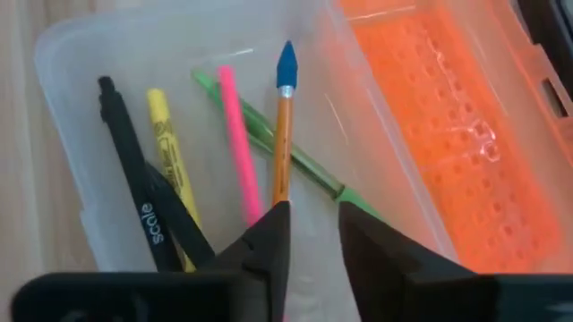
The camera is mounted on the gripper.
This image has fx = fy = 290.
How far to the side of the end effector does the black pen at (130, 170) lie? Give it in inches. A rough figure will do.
3 inches to the left

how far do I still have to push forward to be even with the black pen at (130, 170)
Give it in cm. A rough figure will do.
3 centimeters

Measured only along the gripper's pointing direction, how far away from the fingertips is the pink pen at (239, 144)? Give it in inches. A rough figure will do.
2 inches

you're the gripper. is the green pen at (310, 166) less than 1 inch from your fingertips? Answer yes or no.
No

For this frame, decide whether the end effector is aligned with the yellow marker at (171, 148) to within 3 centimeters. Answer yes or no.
No

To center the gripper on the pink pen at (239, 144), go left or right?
Left

